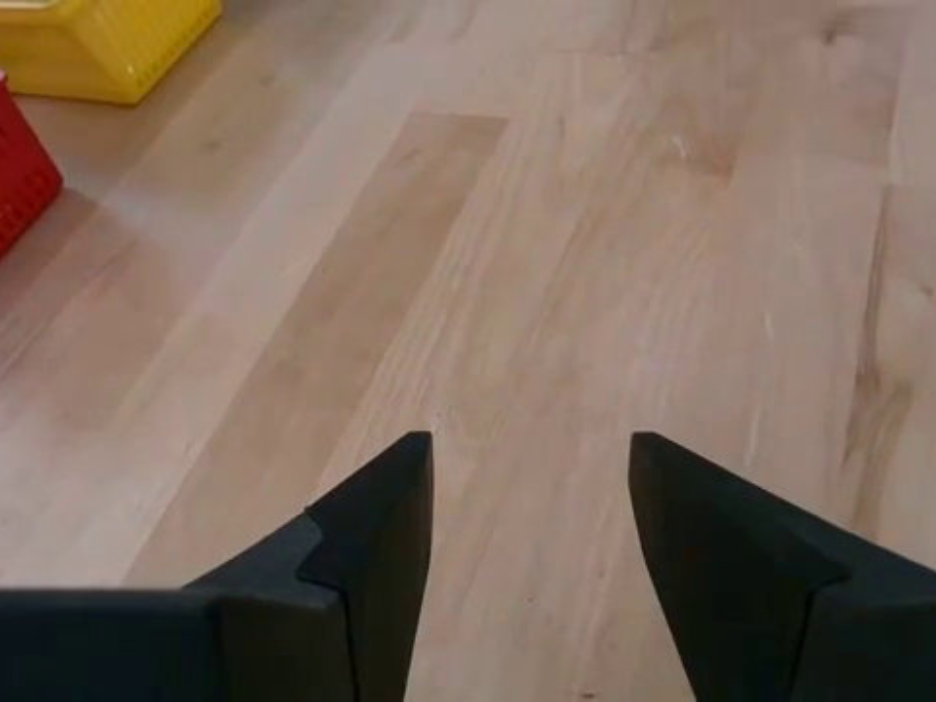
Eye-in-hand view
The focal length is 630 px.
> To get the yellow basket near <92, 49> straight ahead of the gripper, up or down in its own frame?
up
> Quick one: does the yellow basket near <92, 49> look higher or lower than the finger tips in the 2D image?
higher
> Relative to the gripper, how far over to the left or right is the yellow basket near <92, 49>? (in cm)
left 20 cm
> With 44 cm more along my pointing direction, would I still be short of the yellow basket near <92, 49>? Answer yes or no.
no
